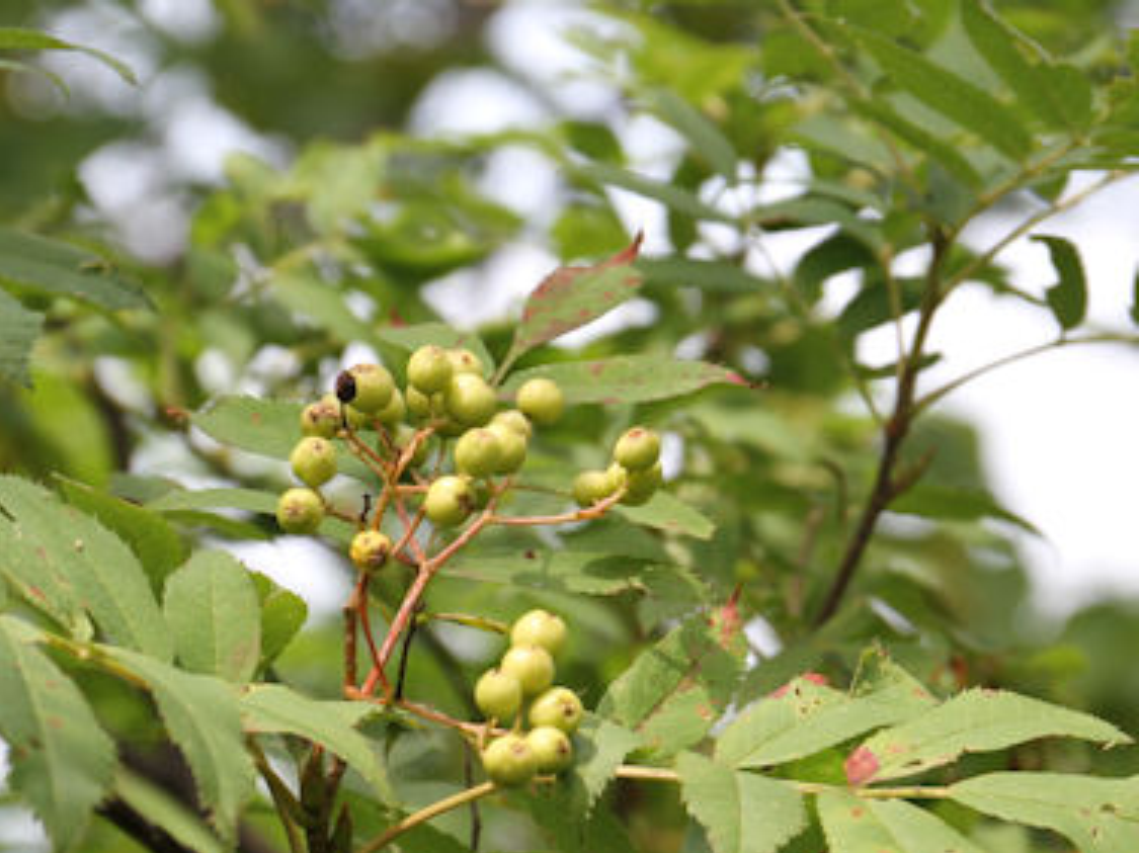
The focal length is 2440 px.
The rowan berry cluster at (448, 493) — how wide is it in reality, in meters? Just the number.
0.060
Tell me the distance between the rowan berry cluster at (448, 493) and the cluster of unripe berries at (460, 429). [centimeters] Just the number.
2.4
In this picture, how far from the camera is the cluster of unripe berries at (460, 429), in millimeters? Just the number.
449
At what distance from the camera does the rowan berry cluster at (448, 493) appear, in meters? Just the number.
0.429
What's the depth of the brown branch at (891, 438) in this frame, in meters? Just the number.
0.580
